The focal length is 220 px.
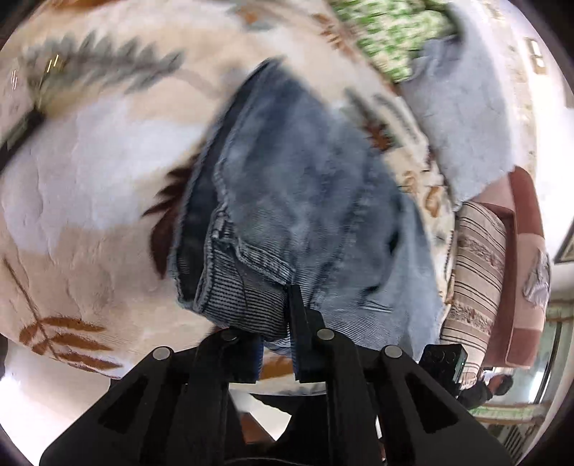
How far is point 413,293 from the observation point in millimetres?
312

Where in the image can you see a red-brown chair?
(527, 272)

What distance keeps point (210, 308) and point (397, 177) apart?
0.348 metres

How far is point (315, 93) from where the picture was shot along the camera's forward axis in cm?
19.8

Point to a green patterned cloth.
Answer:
[387, 32]

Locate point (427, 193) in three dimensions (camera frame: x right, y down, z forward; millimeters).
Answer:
(360, -99, 434)

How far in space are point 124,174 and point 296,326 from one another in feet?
0.374

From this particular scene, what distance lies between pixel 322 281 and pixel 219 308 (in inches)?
3.18

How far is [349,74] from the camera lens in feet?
0.834

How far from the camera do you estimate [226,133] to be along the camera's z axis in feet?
0.392

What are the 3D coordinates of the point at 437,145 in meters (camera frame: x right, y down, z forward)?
(0.468, -0.259, 0.478)

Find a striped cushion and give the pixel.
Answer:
(473, 272)

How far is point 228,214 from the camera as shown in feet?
0.332

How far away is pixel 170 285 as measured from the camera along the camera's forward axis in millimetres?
111

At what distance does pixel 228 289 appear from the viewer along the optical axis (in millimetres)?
88

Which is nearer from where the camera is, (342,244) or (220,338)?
(220,338)

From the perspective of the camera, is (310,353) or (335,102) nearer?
(310,353)

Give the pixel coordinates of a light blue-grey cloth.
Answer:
[462,114]

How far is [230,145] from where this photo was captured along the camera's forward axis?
0.382 feet

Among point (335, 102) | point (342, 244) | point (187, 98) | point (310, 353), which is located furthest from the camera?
point (335, 102)

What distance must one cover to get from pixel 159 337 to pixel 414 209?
364mm
